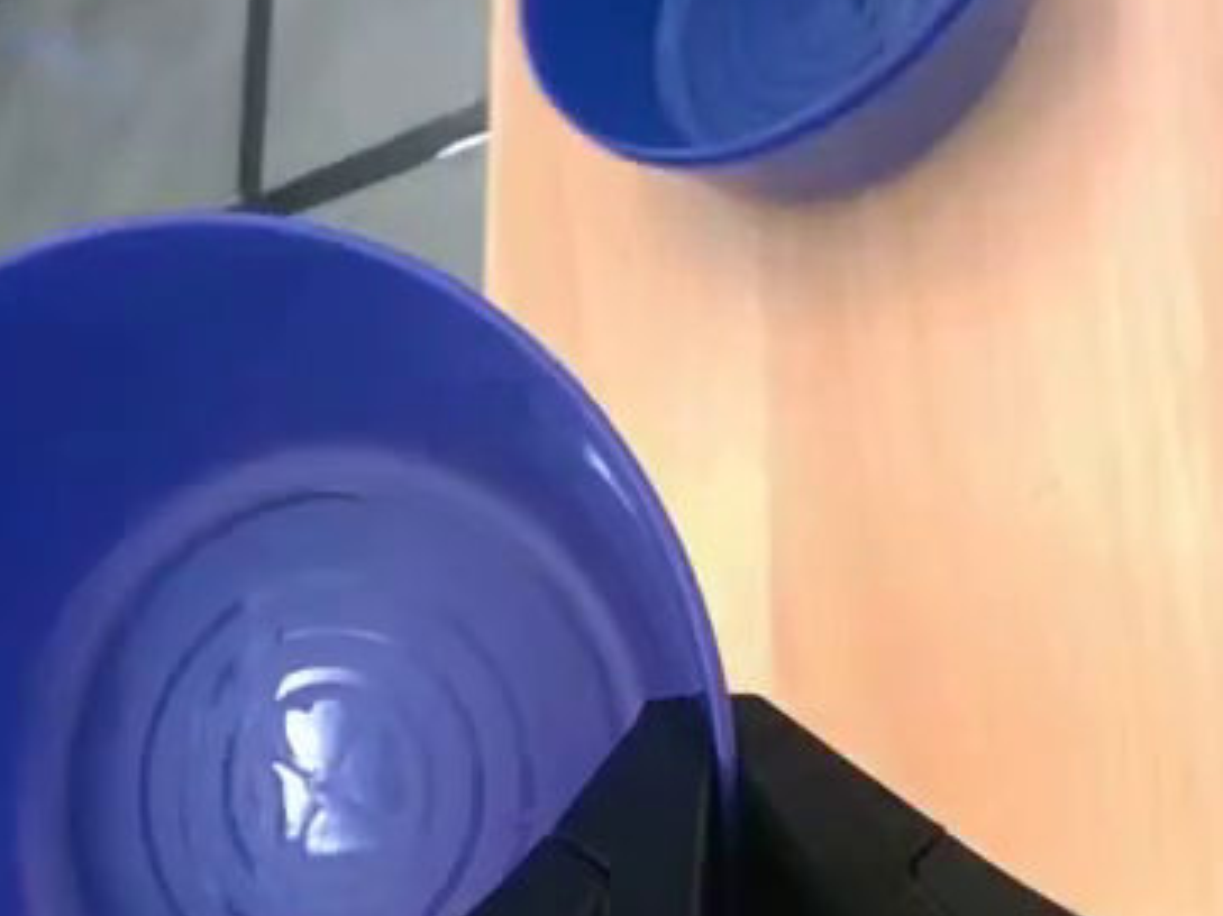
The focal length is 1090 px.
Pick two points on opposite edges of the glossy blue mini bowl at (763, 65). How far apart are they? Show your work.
Physical size ≈ 10.3 cm
Opposite edges: (537, 72), (998, 72)
Size in pixels = 998 - 537 = 461 px
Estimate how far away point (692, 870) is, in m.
0.070
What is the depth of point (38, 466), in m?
0.134
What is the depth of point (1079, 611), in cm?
22.1
